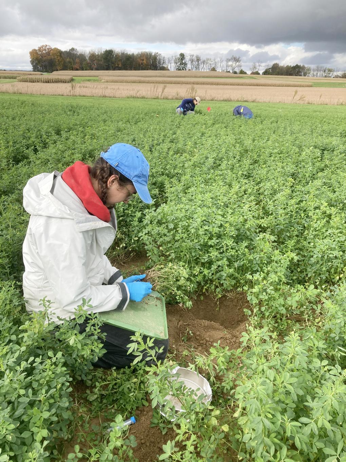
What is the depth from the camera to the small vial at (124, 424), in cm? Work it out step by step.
Opposite edges: (108, 431), (135, 417)
Real size parallel to the image plane ≈ 21.6 cm
Apparent size = sqrt((135 - 108)^2 + (431 - 417)^2) = 30 px
Focal length ≈ 280 px
Distance from the camera = focal length * real size / apparent size = 280 * 21.6 / 30 = 201.6 cm
